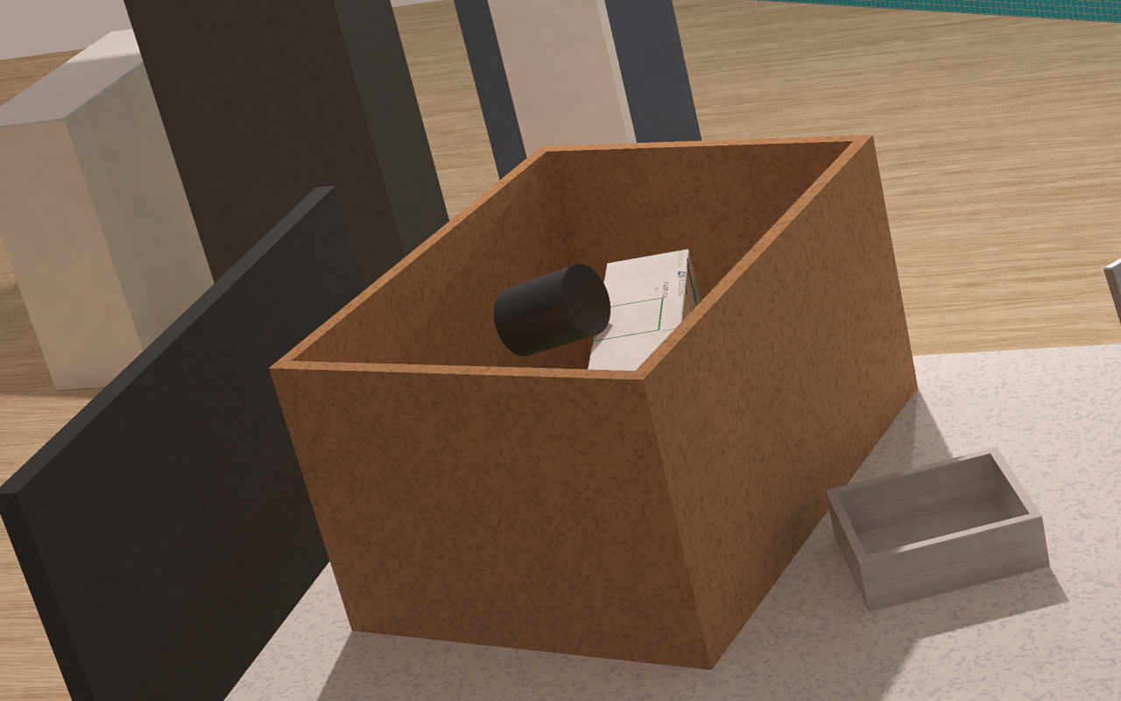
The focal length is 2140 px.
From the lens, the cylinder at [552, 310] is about 1.5m away.
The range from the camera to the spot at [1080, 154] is 4.3m.
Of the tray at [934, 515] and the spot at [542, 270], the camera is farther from the spot at [542, 270].
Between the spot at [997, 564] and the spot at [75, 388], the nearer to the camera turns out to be the spot at [997, 564].
